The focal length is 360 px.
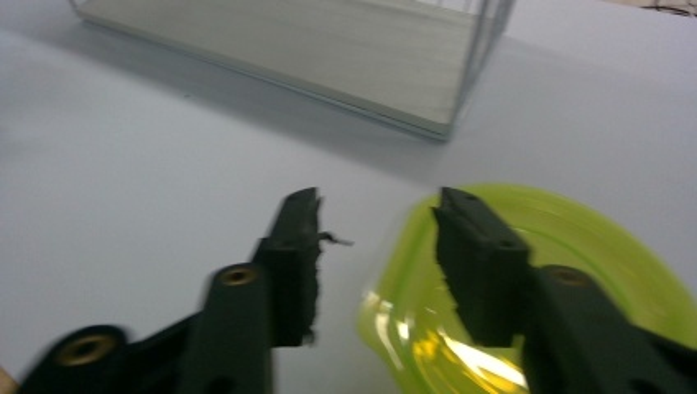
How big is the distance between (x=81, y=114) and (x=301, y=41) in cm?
18.7

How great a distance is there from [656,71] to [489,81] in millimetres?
138

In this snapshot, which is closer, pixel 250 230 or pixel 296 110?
pixel 250 230

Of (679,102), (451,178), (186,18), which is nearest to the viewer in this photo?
(451,178)

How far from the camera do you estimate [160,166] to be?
24.9cm

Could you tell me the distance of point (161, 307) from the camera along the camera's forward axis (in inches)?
7.51

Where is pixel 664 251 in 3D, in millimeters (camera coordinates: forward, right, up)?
(199, 178, -31)

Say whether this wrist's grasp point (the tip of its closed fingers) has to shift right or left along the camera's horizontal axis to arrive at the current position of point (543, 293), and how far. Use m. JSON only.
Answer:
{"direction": "right", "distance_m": 0.027}

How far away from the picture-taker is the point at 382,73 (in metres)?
0.278

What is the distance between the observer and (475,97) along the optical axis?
0.911 ft

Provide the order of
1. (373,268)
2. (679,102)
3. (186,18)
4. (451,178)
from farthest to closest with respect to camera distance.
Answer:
(186,18), (679,102), (451,178), (373,268)

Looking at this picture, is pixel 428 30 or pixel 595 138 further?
pixel 428 30

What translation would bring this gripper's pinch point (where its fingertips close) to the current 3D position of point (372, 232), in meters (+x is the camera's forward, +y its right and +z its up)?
(0.101, 0.006, -0.015)

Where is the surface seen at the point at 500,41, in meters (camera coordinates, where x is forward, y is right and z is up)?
(0.320, 0.137, 0.140)

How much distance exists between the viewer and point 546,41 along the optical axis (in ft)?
1.045

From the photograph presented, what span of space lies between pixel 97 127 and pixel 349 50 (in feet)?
0.680

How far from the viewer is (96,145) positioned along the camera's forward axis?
26.3cm

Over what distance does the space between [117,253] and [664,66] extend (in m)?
0.431

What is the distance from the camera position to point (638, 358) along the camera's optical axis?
50 millimetres

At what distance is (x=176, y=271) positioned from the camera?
0.664ft

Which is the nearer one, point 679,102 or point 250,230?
point 250,230

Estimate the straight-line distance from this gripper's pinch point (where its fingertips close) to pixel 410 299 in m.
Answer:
0.090

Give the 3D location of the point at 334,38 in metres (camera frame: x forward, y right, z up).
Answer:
(0.307, -0.011, 0.136)

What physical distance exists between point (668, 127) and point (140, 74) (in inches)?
16.49

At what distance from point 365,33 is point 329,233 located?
193mm

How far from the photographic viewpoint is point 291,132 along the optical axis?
0.264 meters

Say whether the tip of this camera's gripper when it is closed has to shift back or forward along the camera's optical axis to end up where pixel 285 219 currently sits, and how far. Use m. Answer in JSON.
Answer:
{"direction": "back", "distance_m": 0.025}
